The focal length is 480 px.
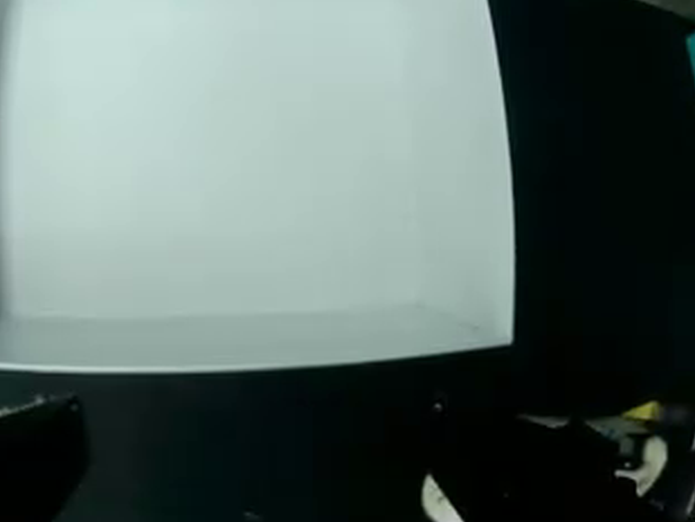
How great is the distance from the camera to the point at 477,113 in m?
0.244

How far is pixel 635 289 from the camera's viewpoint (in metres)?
0.415

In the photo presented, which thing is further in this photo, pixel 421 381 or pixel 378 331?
pixel 421 381

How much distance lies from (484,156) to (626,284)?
10.86 inches

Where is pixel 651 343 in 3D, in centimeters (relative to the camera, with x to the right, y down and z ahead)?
(32.6, 8.7, 42.4)

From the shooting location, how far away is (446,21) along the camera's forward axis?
10.41 inches

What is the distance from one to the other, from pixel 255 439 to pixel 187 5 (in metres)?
0.344

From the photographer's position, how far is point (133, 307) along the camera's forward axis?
1.058 feet

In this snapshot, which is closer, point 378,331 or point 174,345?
point 174,345

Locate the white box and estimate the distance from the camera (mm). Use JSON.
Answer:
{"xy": [176, 118], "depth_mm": 321}

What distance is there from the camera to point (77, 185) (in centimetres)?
30.9

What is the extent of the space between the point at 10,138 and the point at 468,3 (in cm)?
34.2

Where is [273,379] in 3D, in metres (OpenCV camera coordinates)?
(-0.054, 0.089, 0.347)

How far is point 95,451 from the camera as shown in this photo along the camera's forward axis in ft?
1.059

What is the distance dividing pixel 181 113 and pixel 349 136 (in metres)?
0.126

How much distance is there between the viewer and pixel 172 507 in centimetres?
33.8

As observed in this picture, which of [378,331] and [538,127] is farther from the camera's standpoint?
[538,127]

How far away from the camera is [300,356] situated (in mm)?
220
